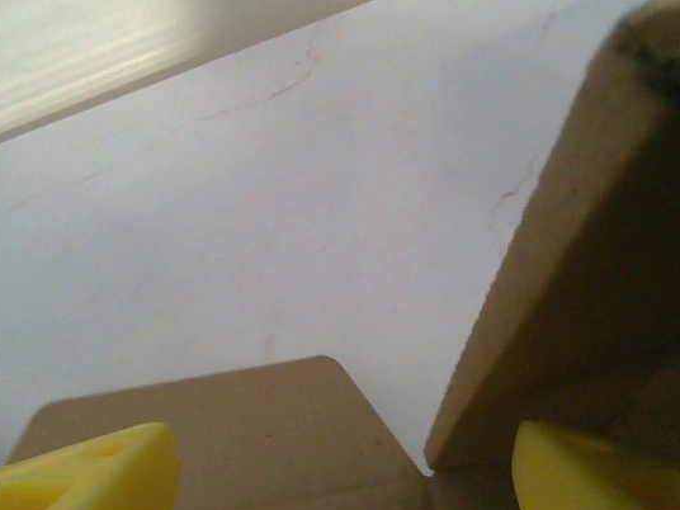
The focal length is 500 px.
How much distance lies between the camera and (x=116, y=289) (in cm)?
25.0

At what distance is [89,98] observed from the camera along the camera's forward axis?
13.95 inches

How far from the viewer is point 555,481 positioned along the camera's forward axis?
7.7 centimetres

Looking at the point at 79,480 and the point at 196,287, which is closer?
the point at 79,480

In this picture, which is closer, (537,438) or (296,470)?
(537,438)

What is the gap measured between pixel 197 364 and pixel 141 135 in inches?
6.93

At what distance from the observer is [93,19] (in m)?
0.326

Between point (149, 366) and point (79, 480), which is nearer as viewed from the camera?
point (79, 480)

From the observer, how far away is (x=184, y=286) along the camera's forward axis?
0.250 meters

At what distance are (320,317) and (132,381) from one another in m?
0.089

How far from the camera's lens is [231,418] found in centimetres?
20.6

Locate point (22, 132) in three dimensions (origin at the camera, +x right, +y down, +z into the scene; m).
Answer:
(-0.217, -0.083, 0.337)

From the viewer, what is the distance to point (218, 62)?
1.232 feet

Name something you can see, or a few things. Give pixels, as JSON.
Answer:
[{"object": "raised wall", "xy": [615, 250]}]

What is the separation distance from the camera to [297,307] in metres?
0.240

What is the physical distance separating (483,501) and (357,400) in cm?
6.1

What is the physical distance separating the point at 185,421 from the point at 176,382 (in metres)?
0.020

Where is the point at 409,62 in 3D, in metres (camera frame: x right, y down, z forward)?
(0.050, -0.140, 0.365)
